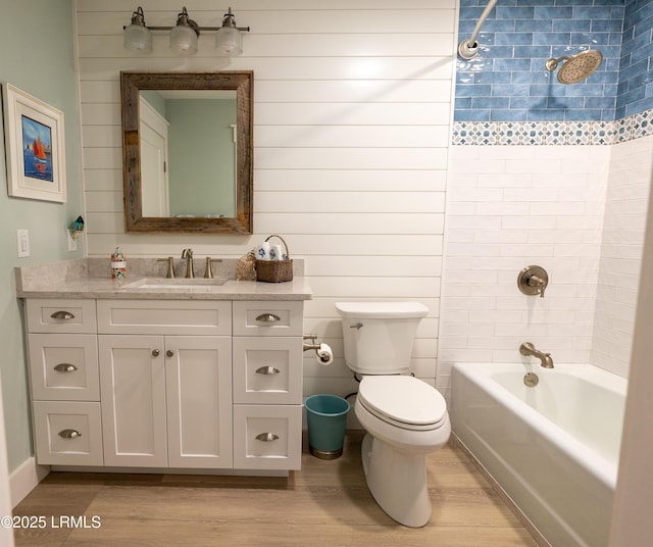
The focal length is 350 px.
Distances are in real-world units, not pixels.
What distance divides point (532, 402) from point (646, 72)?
1.84 metres

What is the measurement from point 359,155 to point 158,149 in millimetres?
1122

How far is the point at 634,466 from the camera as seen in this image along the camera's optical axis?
1.16ft

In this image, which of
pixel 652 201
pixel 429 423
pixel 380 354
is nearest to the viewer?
pixel 652 201

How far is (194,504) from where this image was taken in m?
1.55

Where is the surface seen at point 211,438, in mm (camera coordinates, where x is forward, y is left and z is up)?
(1620, 526, -755)

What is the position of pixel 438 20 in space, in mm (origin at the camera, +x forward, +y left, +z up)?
(1933, -610, 1380)

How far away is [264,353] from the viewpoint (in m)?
1.58

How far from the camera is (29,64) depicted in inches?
61.9

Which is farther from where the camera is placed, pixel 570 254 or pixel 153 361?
pixel 570 254

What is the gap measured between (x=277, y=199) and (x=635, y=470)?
188cm

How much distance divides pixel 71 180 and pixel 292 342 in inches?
58.7

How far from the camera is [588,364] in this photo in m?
2.11

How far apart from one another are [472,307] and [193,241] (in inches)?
66.3

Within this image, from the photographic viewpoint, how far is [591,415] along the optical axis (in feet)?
6.26

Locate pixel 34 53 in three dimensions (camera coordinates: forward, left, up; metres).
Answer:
(1.60, 1.32, 0.99)

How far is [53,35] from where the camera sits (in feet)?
5.68

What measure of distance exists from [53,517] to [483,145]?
271 centimetres

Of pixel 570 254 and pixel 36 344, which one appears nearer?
pixel 36 344

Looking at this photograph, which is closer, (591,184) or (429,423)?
(429,423)

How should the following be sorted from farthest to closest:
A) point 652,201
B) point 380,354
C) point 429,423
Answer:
1. point 380,354
2. point 429,423
3. point 652,201

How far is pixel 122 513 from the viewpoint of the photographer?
149 centimetres

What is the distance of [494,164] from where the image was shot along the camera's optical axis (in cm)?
202
